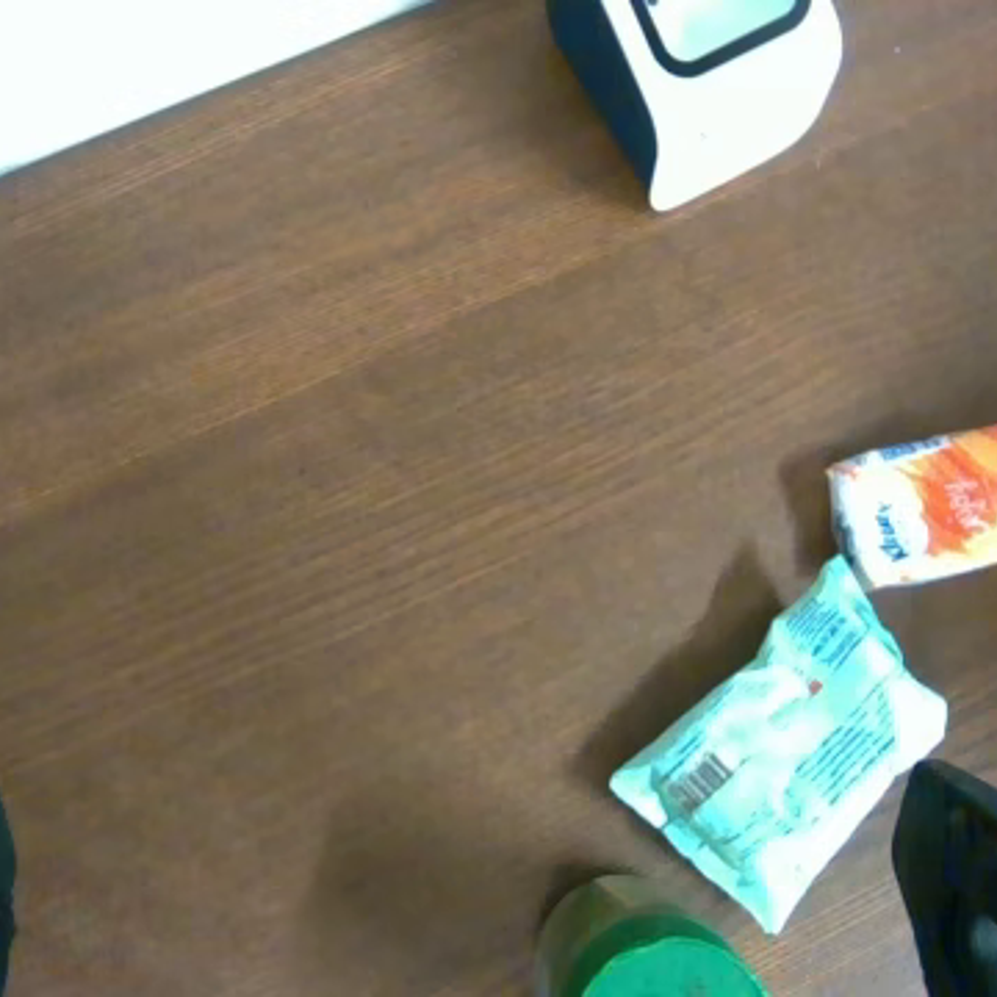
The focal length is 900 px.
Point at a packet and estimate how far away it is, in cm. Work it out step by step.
Pixel: (762, 776)
Endpoints: (690, 859), (899, 649)
Size in pixels = sqrt((899 - 690)^2 + (859 - 649)^2) = 296 px
Physical size: about 11.2 cm
Distance from the camera = focal length * physical size / size in pixels = 900 * 11.2 / 296 = 34.1 cm
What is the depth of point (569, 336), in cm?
39.8
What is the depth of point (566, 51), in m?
0.408
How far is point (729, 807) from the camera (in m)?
0.341
